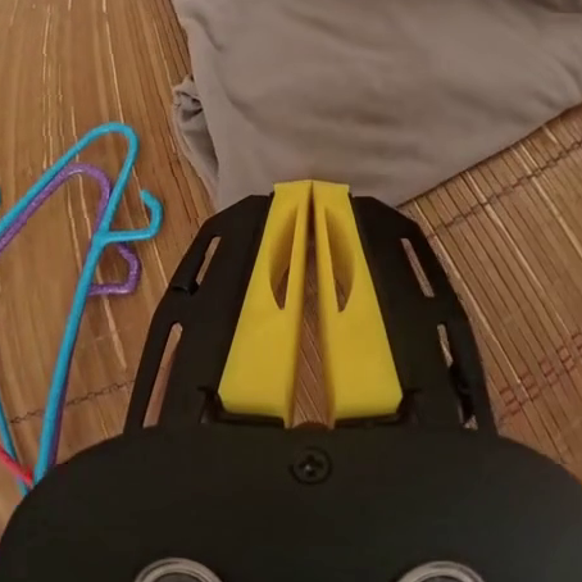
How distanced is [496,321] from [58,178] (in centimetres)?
25.5

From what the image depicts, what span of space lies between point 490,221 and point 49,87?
1.107ft

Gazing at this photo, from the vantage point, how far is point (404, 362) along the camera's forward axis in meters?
0.074

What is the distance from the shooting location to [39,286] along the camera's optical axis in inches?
8.14

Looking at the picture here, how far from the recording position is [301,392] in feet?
0.588

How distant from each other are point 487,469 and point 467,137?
168 mm

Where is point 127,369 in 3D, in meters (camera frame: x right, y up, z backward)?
(-0.089, -0.047, -0.191)

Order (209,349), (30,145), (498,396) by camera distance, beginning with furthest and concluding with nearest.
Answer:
1. (30,145)
2. (498,396)
3. (209,349)

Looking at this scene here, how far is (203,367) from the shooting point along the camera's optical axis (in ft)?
0.246

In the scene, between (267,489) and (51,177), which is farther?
(51,177)

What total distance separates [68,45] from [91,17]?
0.035 m

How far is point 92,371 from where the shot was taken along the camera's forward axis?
19.5cm

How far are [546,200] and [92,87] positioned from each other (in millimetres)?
316

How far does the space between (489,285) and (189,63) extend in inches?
9.14

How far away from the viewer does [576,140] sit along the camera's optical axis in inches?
6.31

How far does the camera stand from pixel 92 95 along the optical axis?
219 millimetres

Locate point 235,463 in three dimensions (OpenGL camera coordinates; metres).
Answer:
(-0.009, -0.028, -0.057)

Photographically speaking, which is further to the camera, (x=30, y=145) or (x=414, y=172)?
(x=30, y=145)

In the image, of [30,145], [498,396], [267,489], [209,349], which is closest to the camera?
[267,489]

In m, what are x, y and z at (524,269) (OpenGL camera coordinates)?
(0.118, 0.005, -0.161)

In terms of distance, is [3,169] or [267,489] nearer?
[267,489]

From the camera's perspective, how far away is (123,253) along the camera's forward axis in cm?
19.3

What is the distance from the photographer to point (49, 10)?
0.250 m
